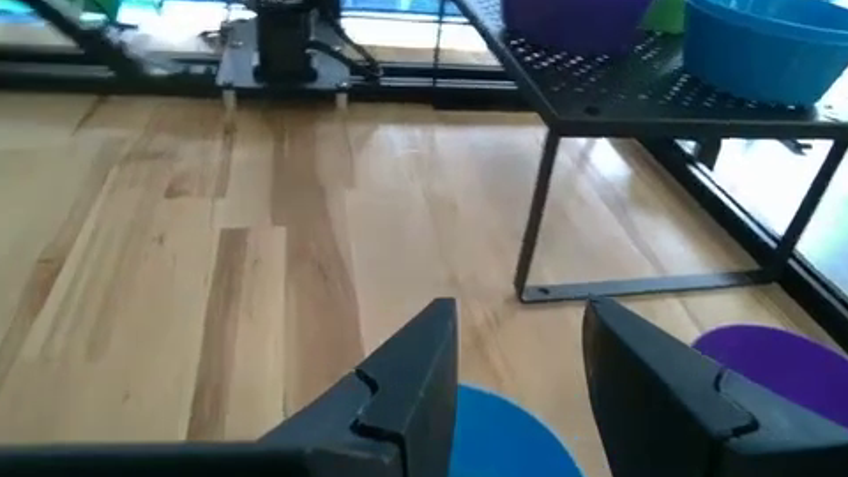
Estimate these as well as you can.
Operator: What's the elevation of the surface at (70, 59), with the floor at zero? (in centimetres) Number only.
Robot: 1.7
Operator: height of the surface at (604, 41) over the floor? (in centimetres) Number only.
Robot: 14.7
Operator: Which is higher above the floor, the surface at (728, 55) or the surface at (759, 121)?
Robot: surface at (728, 55)
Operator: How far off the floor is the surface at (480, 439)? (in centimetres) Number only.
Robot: 2.8
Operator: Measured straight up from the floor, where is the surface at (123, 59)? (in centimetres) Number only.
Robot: 3.1
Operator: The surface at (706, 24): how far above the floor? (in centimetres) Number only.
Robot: 17.4
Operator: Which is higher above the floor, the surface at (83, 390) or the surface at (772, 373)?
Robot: surface at (772, 373)
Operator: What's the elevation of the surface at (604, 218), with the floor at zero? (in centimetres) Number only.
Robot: 0.0
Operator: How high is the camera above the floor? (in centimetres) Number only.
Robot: 25.8
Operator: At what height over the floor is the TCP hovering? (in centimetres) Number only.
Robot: 18.2
